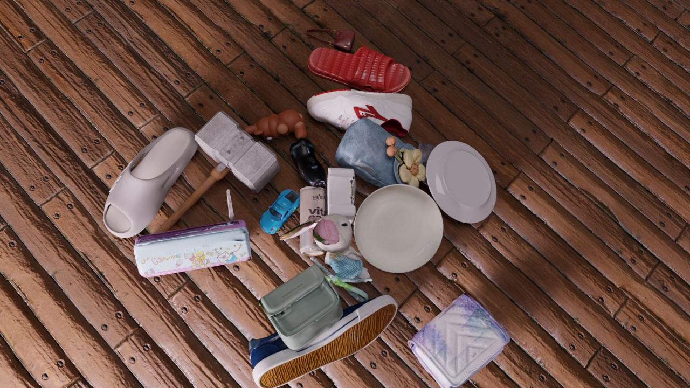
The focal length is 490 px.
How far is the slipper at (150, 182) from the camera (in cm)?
100.1
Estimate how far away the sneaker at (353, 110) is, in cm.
110.3
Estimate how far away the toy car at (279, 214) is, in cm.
103.0
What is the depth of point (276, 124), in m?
1.054
